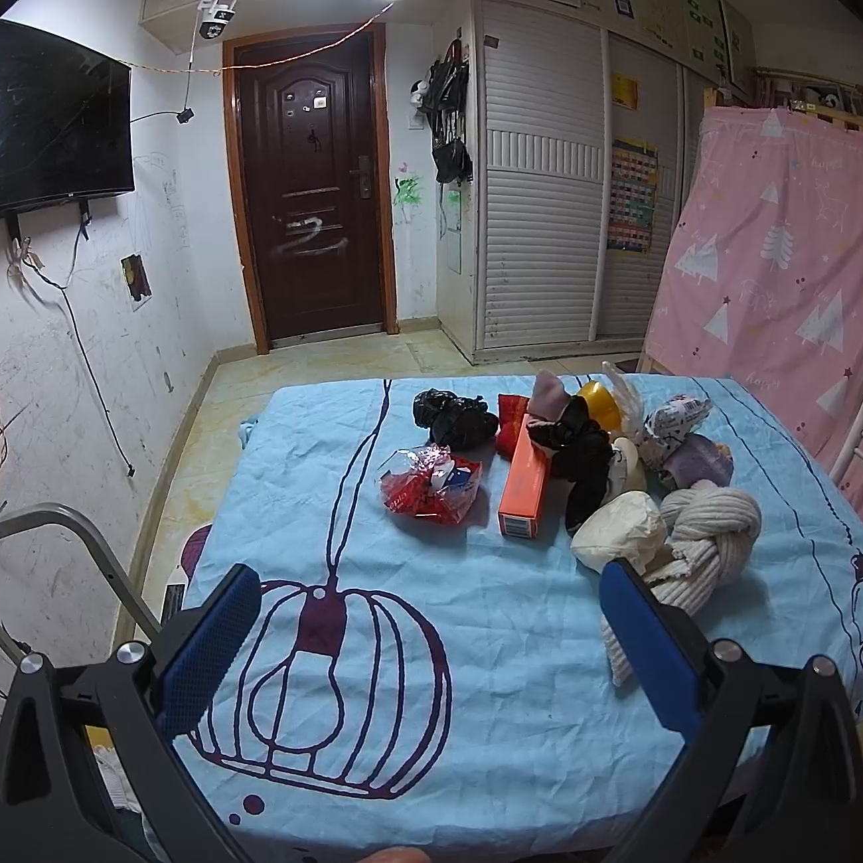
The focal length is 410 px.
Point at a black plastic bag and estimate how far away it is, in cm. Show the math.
Location: (451, 414)
Edge pixels: (413, 414), (497, 430)
Apparent size = sqrt((497 - 413)^2 + (430 - 414)^2) = 86 px
Physical size: about 6.8 cm
Depth = focal length * physical size / apparent size = 410 * 6.8 / 86 = 32.4 cm
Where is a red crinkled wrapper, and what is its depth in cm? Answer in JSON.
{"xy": [431, 488], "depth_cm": 25.5}
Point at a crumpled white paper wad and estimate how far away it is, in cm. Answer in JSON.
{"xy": [621, 538], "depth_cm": 19.6}
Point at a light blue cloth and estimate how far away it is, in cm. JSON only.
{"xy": [491, 664], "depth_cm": 18.4}
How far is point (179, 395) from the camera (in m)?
1.654
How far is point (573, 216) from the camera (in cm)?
173.3
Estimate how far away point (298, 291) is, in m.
2.252
